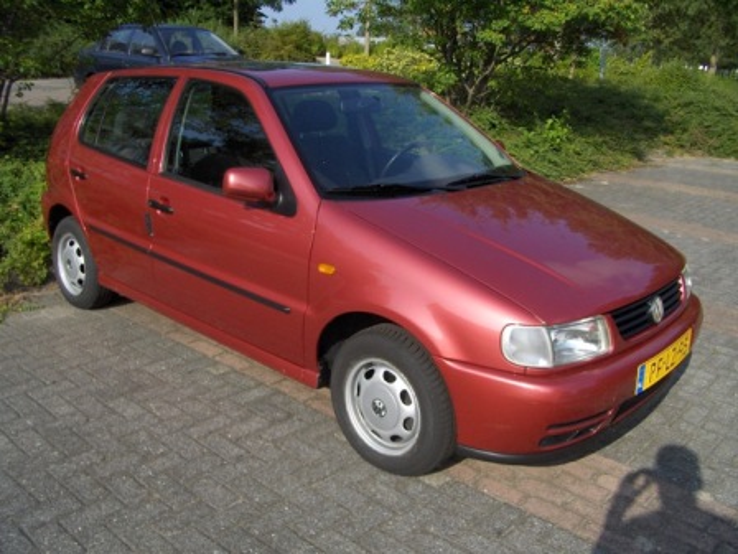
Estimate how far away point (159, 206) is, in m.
3.417
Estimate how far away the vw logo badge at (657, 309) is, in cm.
277.2
